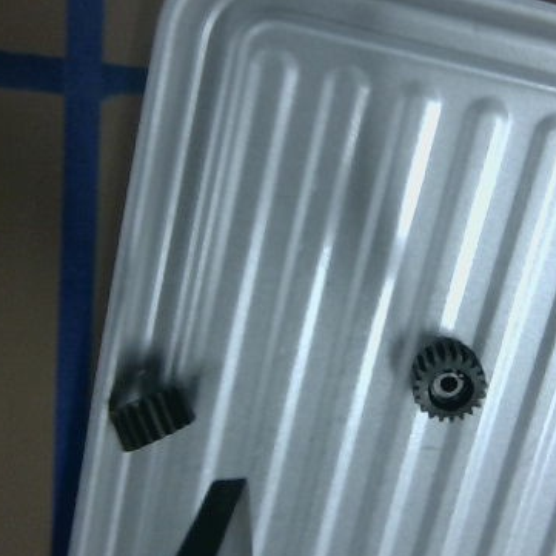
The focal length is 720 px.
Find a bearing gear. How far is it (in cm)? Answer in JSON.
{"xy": [450, 379], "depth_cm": 21.1}
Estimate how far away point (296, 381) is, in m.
0.22
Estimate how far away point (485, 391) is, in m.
0.21
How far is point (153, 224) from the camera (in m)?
0.20
